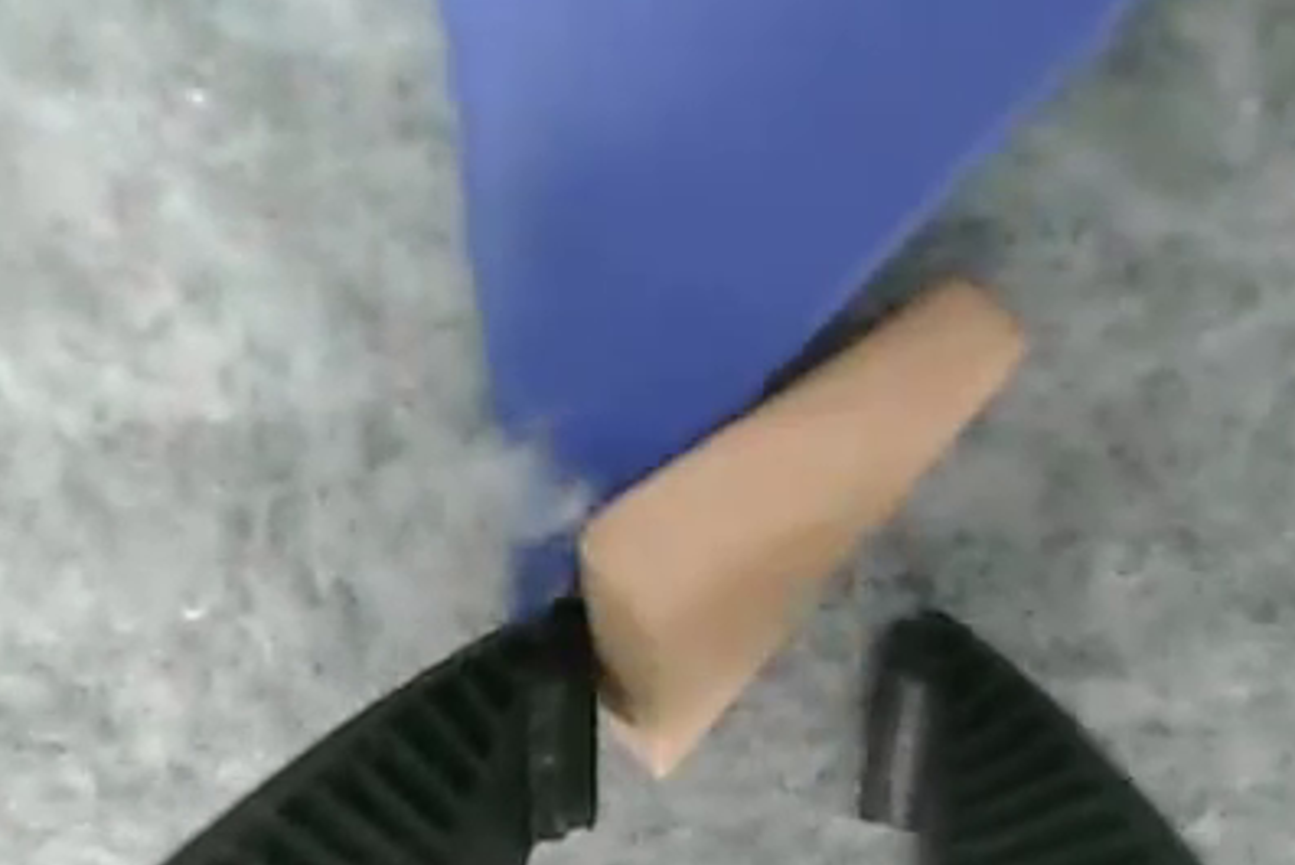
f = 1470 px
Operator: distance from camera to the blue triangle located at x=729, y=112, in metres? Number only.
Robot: 0.095
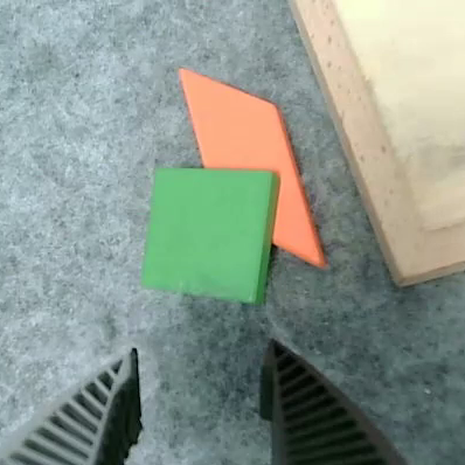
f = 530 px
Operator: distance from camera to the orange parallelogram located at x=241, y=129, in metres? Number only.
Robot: 0.153
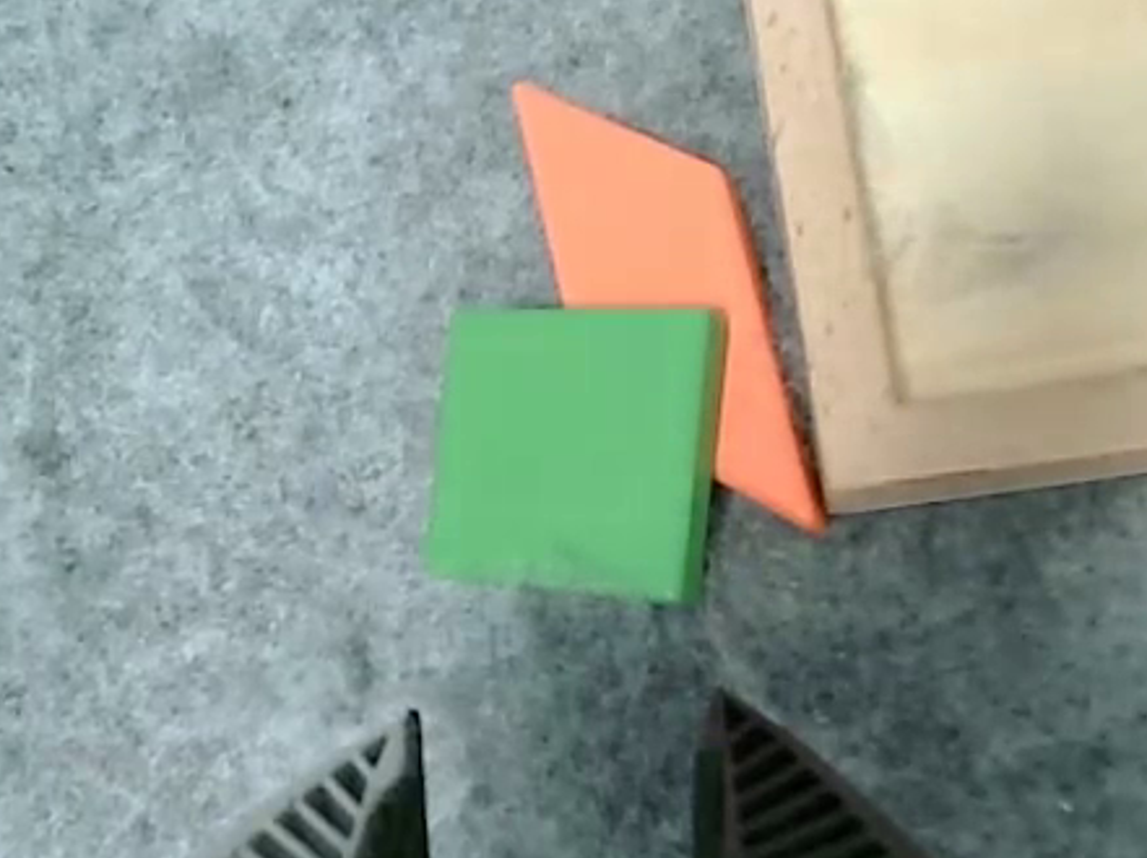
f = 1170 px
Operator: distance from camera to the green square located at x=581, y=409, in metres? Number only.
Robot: 0.144
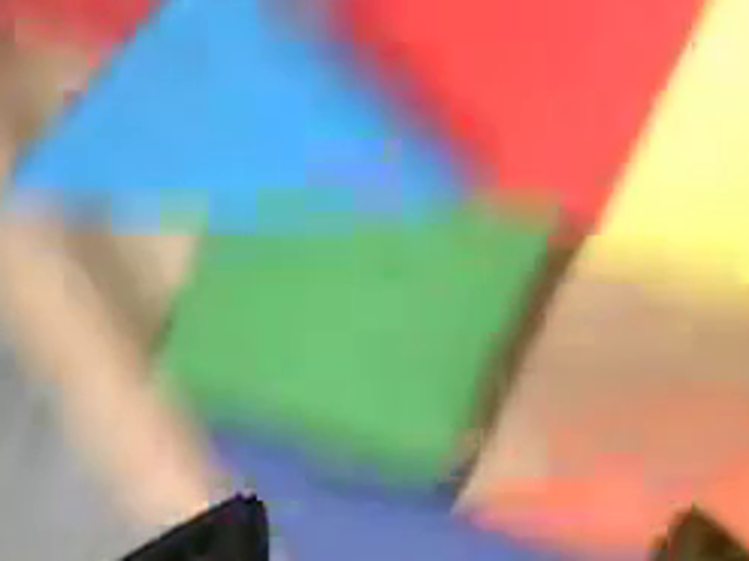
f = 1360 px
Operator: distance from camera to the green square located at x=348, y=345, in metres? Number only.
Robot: 0.157
